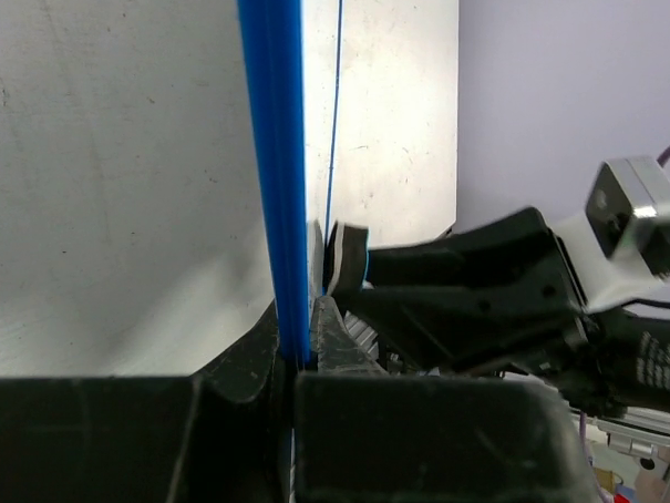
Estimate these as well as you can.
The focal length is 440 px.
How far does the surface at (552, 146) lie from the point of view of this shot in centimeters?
Around 69.9cm
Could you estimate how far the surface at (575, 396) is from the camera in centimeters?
Around 31.0cm
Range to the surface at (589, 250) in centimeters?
Around 24.6cm
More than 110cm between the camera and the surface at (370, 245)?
No
